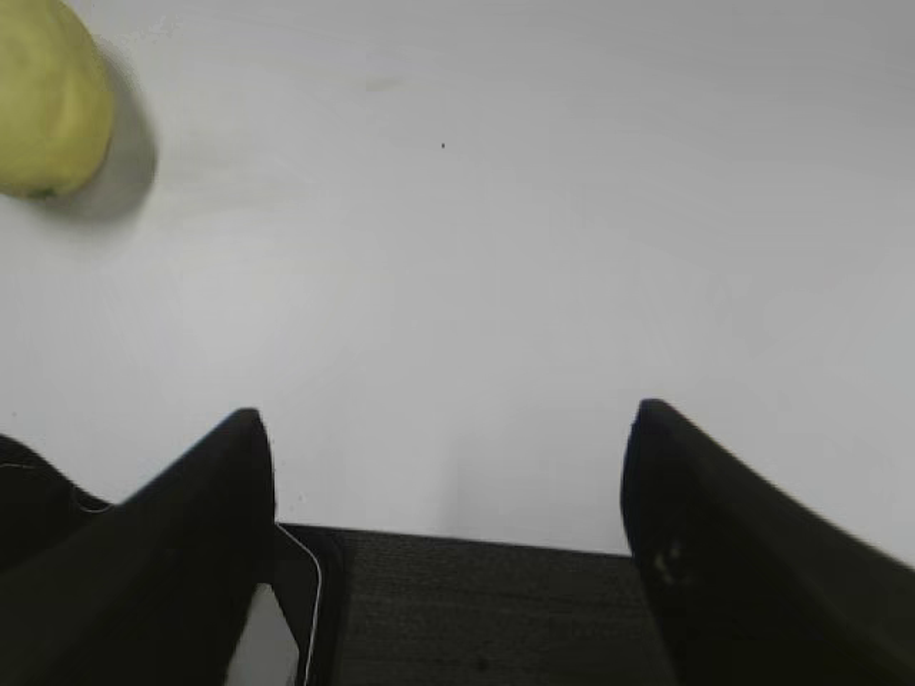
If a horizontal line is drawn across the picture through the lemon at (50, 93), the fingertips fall below it.
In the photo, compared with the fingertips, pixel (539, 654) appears lower.
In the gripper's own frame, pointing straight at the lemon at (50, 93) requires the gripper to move up.
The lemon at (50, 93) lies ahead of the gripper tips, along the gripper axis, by 16.7 cm.
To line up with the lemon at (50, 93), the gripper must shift left.
